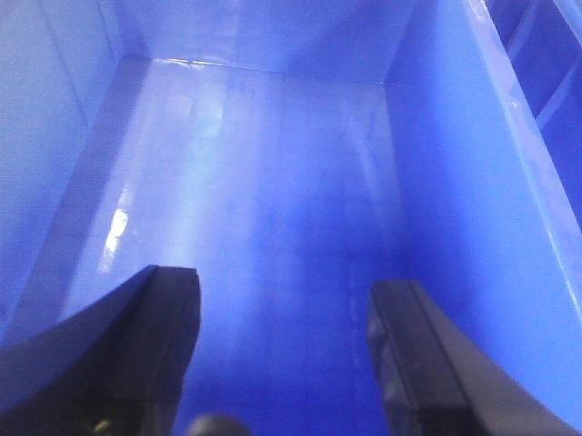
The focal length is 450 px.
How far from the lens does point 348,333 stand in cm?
34.7

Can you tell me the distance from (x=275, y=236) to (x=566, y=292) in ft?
0.76

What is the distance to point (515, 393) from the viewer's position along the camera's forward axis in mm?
71

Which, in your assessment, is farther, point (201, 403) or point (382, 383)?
point (201, 403)

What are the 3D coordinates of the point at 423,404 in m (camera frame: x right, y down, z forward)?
(0.022, 0.033, 0.071)

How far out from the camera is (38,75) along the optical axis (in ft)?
1.11

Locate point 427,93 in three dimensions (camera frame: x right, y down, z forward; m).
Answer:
(0.130, -0.092, 0.397)

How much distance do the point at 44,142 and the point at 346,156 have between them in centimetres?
27.5

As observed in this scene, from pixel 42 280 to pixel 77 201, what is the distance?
7.6cm

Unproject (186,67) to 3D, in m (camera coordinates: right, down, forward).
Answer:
(-0.107, -0.150, 0.516)

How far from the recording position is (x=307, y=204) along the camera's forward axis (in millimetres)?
419

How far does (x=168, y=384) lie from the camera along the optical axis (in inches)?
3.26

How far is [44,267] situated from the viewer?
1.156ft

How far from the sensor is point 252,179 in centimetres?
43.0

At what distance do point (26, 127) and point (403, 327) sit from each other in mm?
326

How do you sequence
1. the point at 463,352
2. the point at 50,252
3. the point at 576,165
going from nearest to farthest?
the point at 463,352
the point at 576,165
the point at 50,252

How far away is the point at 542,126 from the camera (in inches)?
14.81

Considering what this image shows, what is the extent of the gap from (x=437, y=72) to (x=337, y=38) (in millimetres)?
147

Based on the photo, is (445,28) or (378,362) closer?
(378,362)

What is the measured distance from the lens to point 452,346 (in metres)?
0.09

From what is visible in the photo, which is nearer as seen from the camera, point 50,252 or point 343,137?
point 50,252

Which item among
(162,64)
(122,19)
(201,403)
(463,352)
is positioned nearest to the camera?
(463,352)

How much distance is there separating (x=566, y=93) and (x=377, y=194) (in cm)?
17.2
